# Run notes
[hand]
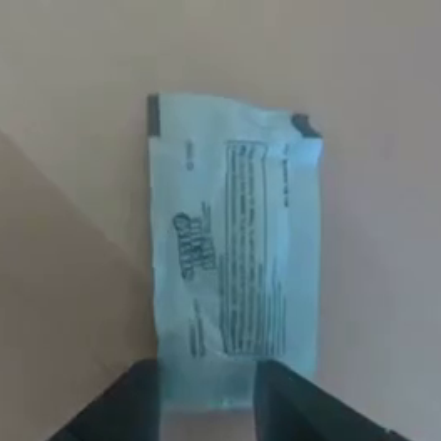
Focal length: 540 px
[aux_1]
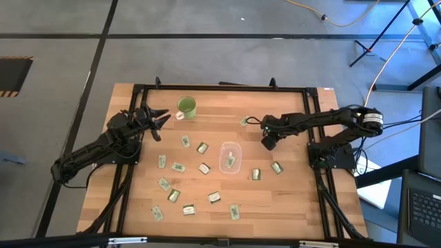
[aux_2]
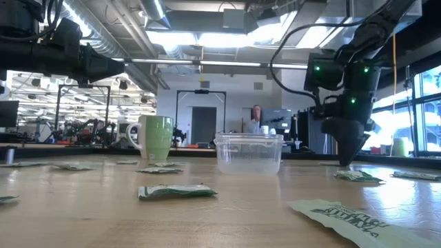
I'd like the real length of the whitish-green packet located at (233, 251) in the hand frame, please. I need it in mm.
Around 59 mm
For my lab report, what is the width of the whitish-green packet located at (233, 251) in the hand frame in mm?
Around 33 mm
